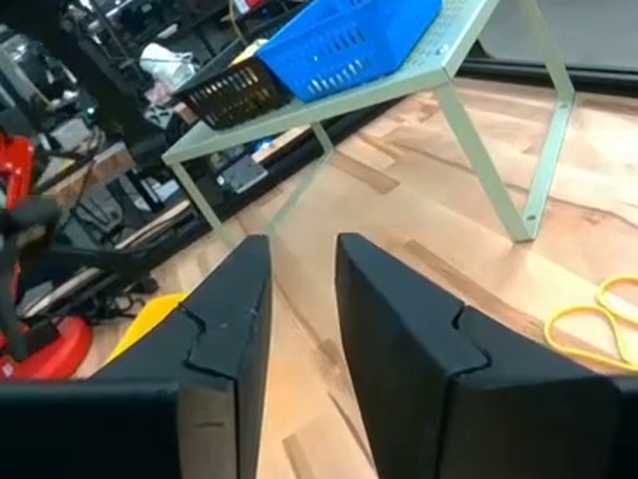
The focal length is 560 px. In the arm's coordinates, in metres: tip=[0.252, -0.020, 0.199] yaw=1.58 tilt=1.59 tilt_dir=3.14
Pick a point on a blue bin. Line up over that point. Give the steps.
Blue bin: at (344, 45)
Going straight down, the gripper lands: below the picture
Gap right in the picture ≈ 0.042 m
Gap up in the picture ≈ 0.319 m
Picture right, in the arm's axes = (cos(yaw), sin(yaw)) = (cos(1.58), sin(1.58)) = (-0.009, 1.000)
Picture up, in the arm's axes = (-sin(yaw), cos(yaw)) = (-1.000, -0.009)
Move = gap right × picture right + gap up × picture up = 0.042 × (-0.009, 1.000) + 0.319 × (-1.000, -0.009) = (-0.319, 0.039) m
New position = tip + move = (0.252, -0.020) + (-0.319, 0.039) = (-0.067, 0.019) m
Length of the move = √((-0.319)² + 0.039²) = 0.321 m
Lined up before moving (within 0.02 m)? 0.321 ≥ 0.02, so no
